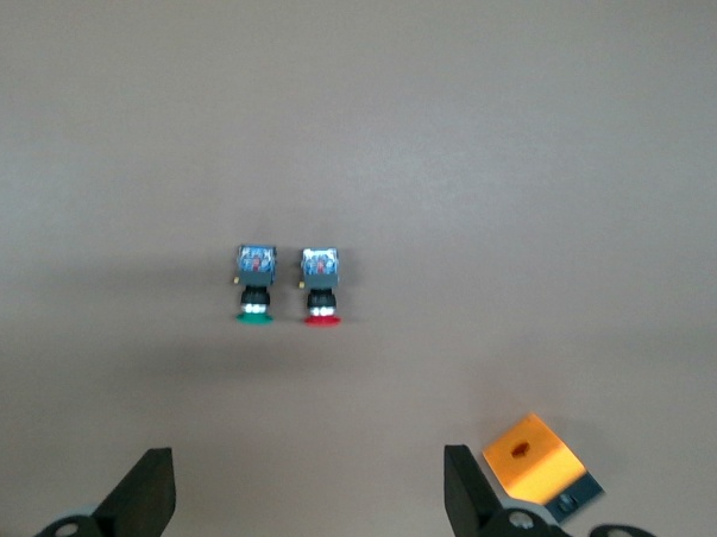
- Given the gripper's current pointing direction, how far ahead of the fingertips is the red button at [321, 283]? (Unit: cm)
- 29.0 centimeters.
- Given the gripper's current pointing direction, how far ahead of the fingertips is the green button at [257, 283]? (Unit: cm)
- 29.2 centimeters.
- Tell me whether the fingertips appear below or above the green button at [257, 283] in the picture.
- Below.
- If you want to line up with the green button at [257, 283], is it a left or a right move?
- Left.
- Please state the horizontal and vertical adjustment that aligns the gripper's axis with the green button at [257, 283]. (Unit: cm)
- Left 6.6 centimeters; up 3.0 centimeters.
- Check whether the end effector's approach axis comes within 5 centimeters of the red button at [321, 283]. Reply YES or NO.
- YES.
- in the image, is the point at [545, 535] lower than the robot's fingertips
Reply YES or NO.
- YES.
